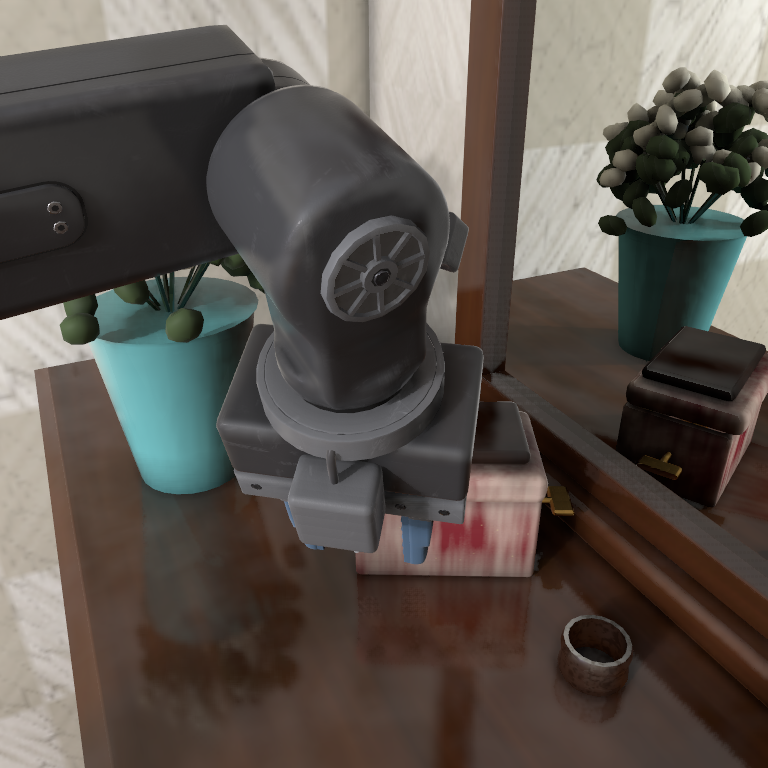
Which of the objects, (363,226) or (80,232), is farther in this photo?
(80,232)

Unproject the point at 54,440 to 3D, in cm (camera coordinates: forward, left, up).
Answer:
(75.2, 34.3, -5.9)

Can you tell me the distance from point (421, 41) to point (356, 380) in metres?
0.732

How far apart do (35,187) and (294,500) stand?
0.130m

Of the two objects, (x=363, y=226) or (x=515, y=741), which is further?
(x=515, y=741)

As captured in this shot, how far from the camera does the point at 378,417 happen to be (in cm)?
25.1

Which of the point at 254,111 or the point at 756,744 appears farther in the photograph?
the point at 756,744

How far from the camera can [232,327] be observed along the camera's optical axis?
1.946 feet

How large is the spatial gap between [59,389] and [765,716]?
2.487 ft

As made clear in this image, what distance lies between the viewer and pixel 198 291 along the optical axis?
664 millimetres

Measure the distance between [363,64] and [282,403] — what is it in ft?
2.761

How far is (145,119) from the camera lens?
199 millimetres

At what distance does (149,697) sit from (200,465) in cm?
22.1

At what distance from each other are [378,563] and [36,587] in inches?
30.15

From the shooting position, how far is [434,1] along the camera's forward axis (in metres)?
0.803

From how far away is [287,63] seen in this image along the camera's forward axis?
93.1cm

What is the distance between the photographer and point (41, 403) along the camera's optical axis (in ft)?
2.714

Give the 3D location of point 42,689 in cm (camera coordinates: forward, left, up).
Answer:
(118.4, 55.9, -50.0)

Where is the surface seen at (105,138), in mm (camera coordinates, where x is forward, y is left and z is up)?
(197, 76, 67)

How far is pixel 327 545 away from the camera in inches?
11.11

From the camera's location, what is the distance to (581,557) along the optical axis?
23.21 inches

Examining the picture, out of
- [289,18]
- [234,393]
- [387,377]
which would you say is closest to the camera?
[387,377]

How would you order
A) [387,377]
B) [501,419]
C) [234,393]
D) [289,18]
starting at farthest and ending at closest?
[289,18] > [501,419] > [234,393] > [387,377]
